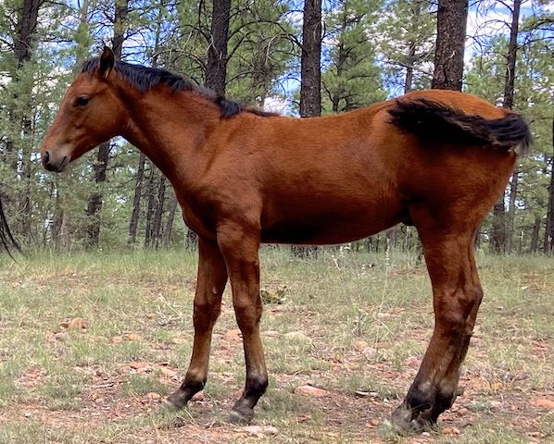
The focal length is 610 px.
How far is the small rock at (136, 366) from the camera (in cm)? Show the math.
Edges: (129, 365), (145, 365)
Actual span ~ 12.7 cm
Span in pixels = 145 - 129 = 16 px
Distance from the camera = focal length * actual span / span in pixels = 610 * 12.7 / 16 = 484.2 cm
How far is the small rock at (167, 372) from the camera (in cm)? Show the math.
Edges: (159, 369), (176, 375)
Actual span ~ 13.6 cm
Span in pixels = sqrt((176 - 159)**2 + (375 - 369)**2) = 18 px
Distance from the camera = focal length * actual span / span in pixels = 610 * 13.6 / 18 = 460.9 cm
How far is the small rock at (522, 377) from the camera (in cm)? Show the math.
Edges: (513, 378), (529, 375)
Actual span ~ 11.6 cm
Span in pixels = sqrt((529 - 513)**2 + (378 - 375)**2) = 16 px
Distance from the camera = focal length * actual span / span in pixels = 610 * 11.6 / 16 = 442.2 cm
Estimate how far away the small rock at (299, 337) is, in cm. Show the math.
Edges: (283, 335), (311, 339)
Actual span ~ 26.2 cm
Span in pixels = sqrt((311 - 283)**2 + (339 - 335)**2) = 28 px
Distance from the camera = focal length * actual span / span in pixels = 610 * 26.2 / 28 = 570.8 cm
